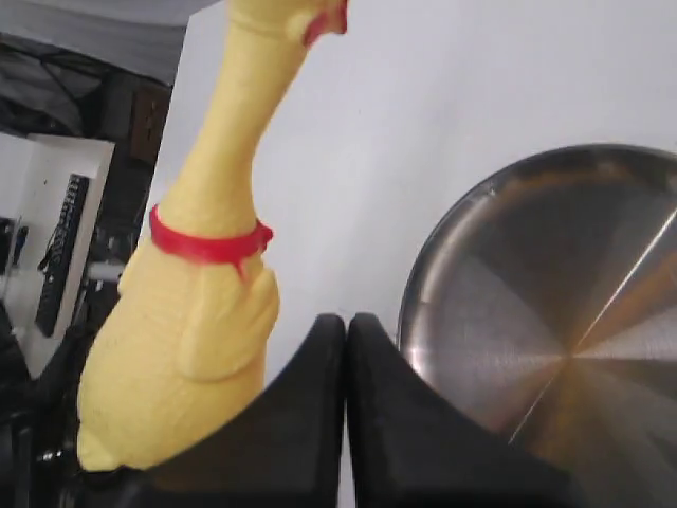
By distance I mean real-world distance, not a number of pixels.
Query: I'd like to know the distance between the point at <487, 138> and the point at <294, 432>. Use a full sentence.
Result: The point at <487, 138> and the point at <294, 432> are 0.38 meters apart.
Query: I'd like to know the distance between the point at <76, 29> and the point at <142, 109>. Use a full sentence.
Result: The point at <76, 29> and the point at <142, 109> are 0.59 meters apart.
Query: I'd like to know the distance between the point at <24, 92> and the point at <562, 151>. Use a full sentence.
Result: The point at <24, 92> and the point at <562, 151> are 5.67 meters apart.
